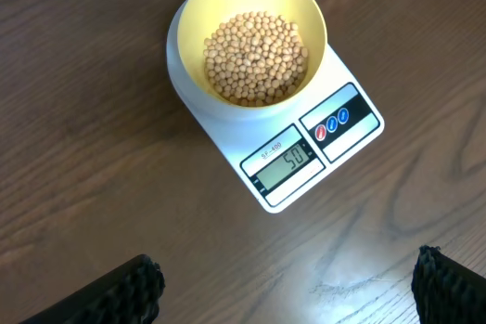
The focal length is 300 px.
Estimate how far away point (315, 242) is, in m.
0.309
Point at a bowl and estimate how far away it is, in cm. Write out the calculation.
Pixel: (189, 31)
Edges: (179, 54), (324, 54)
Size in the image = 324 − 179 = 145 px
Physical size ≈ 11.6 cm
Depth = focal length × physical size / size in the image = 300 × 11.6 / 145 = 24.0 cm
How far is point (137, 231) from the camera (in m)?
0.299
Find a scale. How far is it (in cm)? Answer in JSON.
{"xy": [308, 149], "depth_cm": 29.9}
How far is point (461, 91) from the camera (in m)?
0.337
